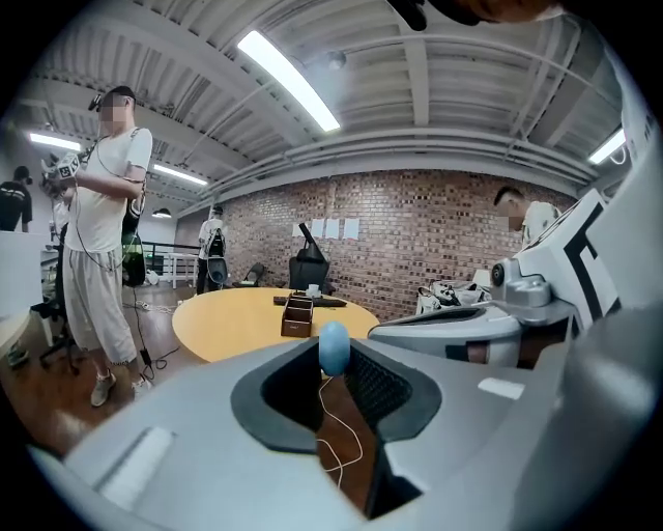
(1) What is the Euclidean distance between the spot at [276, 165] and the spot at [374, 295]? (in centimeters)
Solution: 272.0 centimeters.
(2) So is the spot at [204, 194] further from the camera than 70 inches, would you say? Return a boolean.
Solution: True
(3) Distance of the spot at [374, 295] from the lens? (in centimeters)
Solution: 204.3 centimeters.
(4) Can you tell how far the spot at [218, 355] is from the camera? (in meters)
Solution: 0.327 meters.
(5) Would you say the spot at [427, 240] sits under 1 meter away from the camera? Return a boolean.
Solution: False
